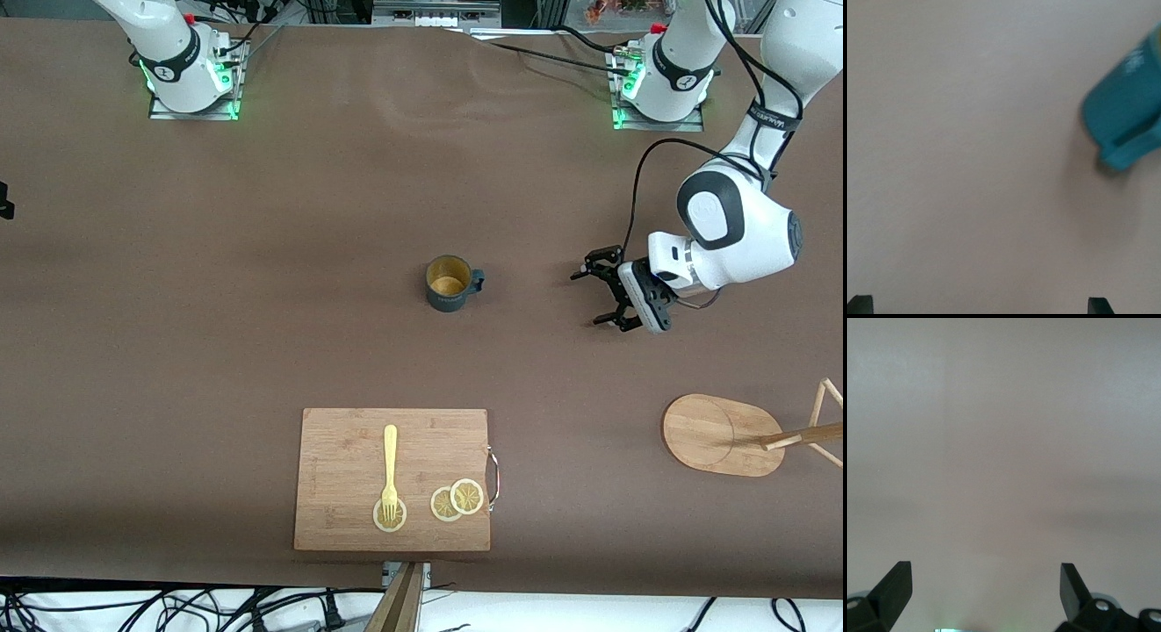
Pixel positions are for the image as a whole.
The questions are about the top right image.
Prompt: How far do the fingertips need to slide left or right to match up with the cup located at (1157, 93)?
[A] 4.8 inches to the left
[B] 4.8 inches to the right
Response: [B]

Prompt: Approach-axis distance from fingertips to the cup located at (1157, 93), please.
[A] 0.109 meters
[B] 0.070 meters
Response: [A]

